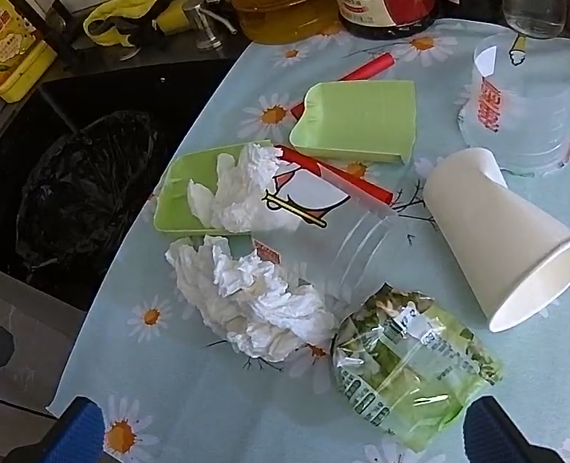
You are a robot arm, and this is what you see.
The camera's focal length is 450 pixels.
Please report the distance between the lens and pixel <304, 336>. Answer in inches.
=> 9.4 in.
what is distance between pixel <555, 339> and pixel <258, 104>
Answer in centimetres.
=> 30.8 cm.
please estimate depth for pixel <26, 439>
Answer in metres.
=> 0.792 m.
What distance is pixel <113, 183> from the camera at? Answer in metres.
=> 0.635 m.
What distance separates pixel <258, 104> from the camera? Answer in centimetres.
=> 39.5 cm.
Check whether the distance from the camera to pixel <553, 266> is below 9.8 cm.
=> No.
